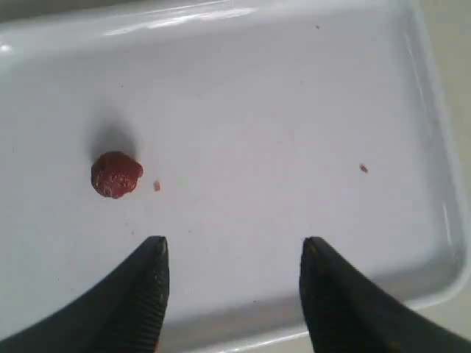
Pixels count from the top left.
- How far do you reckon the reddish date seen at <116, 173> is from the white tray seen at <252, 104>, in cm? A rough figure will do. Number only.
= 9
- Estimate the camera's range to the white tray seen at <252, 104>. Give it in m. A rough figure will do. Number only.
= 0.21
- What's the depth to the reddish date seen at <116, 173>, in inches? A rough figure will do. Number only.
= 7
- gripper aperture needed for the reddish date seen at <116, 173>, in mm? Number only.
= 25
